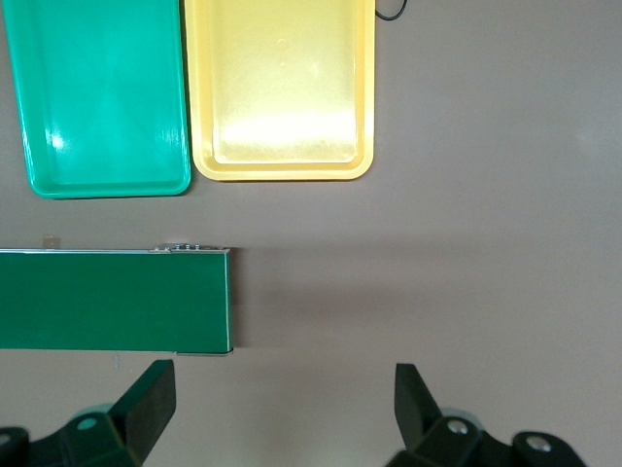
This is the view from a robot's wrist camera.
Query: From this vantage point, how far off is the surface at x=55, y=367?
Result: 64.1 centimeters
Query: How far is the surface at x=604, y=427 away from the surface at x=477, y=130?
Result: 53.6 centimeters
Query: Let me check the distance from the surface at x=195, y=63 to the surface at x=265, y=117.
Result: 12.2 centimeters
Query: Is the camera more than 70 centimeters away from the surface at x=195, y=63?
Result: no
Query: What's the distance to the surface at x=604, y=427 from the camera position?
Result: 62.2 centimeters
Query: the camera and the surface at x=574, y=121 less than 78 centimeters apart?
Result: yes
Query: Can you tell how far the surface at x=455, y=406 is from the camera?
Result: 62.6 centimeters
